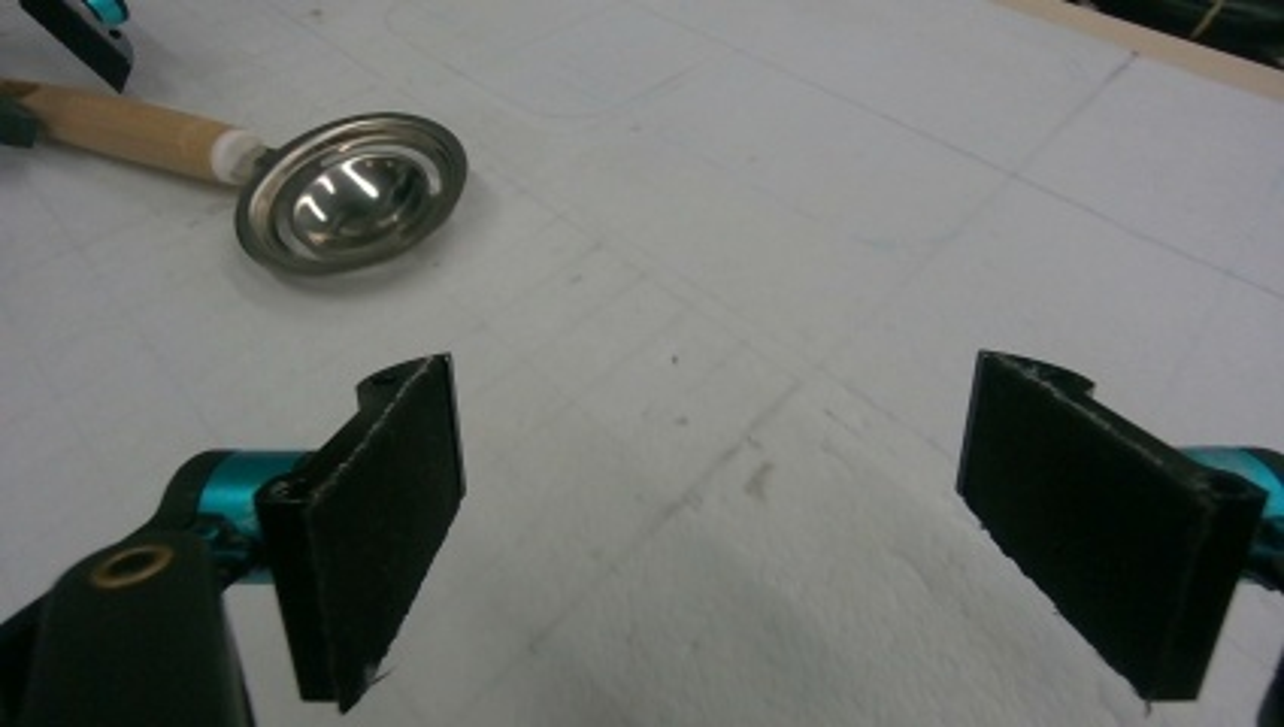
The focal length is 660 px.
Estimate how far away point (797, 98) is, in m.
0.27
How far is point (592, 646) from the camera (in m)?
0.14
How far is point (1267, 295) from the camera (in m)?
0.21
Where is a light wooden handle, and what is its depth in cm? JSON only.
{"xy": [149, 134], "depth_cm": 21.8}
